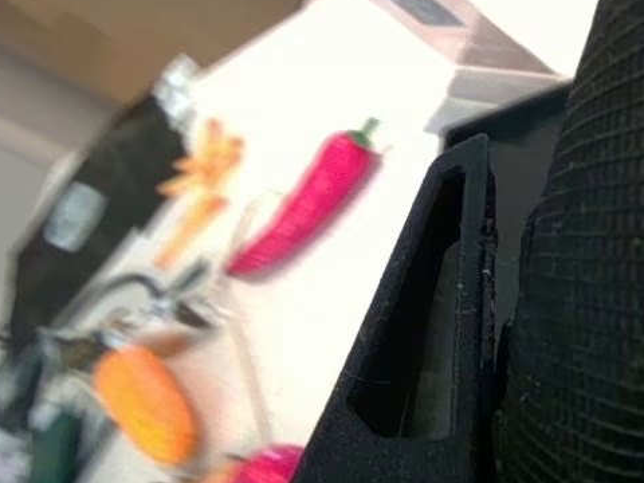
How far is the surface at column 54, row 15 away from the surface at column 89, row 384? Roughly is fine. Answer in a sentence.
The straight-line distance between the surface at column 54, row 15 and the surface at column 89, row 384 is 1.90 m.
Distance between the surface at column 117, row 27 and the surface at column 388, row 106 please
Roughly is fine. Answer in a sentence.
The surface at column 388, row 106 lies at a distance from the surface at column 117, row 27 of about 2.11 m.
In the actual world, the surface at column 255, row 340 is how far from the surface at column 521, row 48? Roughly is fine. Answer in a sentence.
A string stretched from the surface at column 255, row 340 to the surface at column 521, row 48 would measure 0.28 m.
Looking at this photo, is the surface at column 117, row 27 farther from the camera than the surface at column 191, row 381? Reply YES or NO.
YES
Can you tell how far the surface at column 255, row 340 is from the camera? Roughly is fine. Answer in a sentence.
Relative to the camera, the surface at column 255, row 340 sits at a depth of 0.62 m.
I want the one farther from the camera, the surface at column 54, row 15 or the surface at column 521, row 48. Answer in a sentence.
Between the surface at column 54, row 15 and the surface at column 521, row 48, the object deeper in the scene is the surface at column 54, row 15.
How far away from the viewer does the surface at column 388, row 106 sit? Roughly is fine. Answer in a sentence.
The camera is separated from the surface at column 388, row 106 by 0.61 m.
